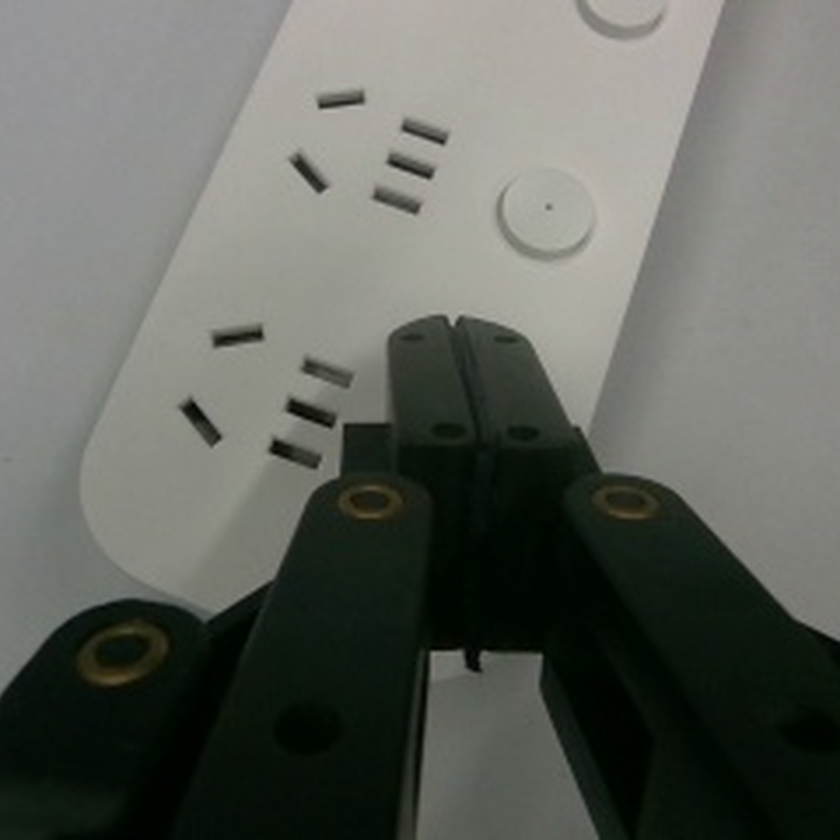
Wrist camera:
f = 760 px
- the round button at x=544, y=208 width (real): 0.6 inches
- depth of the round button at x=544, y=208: 4.6 inches
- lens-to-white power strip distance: 4.7 inches
